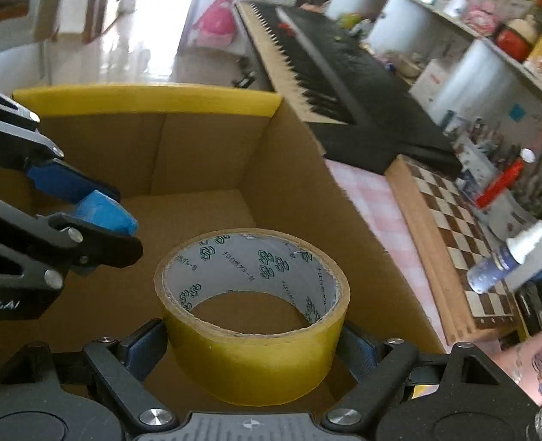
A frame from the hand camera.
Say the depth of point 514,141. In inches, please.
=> 24.4 in
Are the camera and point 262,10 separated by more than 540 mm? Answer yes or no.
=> Yes
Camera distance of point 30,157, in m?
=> 0.117 m
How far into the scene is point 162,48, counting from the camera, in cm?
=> 223.8 cm
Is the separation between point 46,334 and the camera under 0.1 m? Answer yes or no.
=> No
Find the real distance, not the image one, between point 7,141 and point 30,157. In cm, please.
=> 1.5 cm
